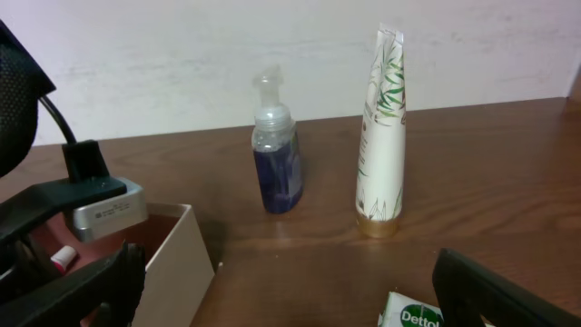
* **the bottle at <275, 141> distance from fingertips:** 23.9 cm
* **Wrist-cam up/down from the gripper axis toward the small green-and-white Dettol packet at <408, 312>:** down
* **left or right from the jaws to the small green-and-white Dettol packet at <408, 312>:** right
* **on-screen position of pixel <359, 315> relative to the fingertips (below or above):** below
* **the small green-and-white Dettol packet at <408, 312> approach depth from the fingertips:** 7.9 cm
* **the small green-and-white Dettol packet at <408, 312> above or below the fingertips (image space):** below
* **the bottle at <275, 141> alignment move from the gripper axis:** left by 1.5 cm, then down by 4.3 cm
